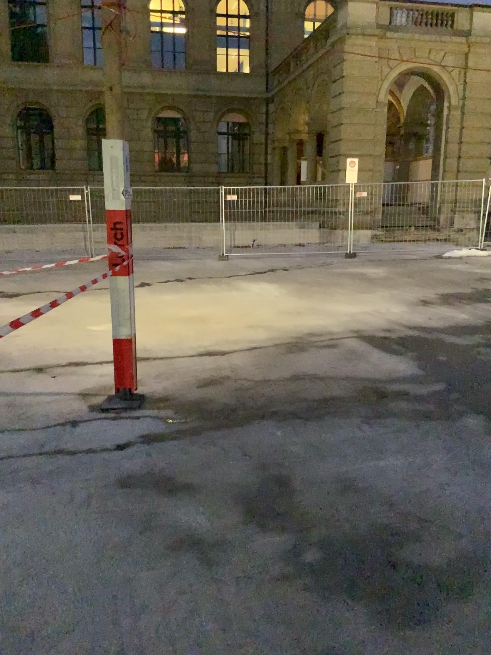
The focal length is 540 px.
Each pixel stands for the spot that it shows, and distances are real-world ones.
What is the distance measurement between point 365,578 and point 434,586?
27 cm

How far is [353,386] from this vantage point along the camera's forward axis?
180 inches

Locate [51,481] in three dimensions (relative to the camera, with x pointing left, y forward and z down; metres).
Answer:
(1.11, 3.12, 0.92)

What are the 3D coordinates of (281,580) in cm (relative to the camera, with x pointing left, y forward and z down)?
(-15, 225, 108)

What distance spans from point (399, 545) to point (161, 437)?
5.84 feet

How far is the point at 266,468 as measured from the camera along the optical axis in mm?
3221

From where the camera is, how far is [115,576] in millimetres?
2314

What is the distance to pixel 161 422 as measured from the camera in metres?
3.94

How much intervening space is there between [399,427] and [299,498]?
45.8 inches

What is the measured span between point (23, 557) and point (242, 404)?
2.11m

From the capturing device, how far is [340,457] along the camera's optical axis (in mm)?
3312

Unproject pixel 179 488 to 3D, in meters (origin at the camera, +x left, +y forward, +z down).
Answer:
(0.36, 3.01, 0.93)

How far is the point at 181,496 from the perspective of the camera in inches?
115

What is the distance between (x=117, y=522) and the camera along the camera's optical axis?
2703 mm

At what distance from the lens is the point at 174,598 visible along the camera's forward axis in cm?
217

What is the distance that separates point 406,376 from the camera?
188 inches

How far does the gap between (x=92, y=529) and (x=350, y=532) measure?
1.25 m
